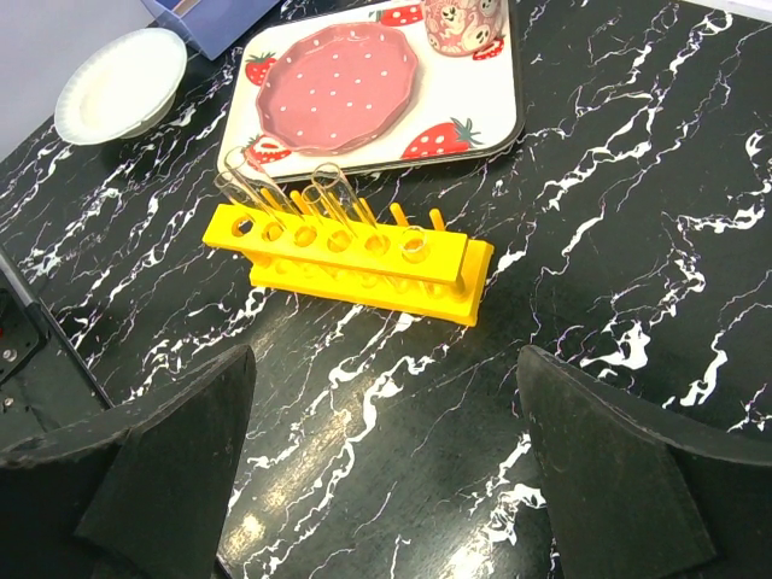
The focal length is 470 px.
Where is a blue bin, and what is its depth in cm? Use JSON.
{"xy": [212, 24], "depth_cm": 62.7}
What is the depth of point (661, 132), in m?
0.437
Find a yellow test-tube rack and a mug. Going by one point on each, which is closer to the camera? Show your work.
Yellow test-tube rack: pixel (408, 268), depth ~ 34.8 cm
Mug: pixel (462, 27), depth ~ 49.7 cm
Compare the depths: 34.8 < 49.7
Closer: yellow test-tube rack
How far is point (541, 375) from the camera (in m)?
0.125
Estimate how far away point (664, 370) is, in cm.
35.7
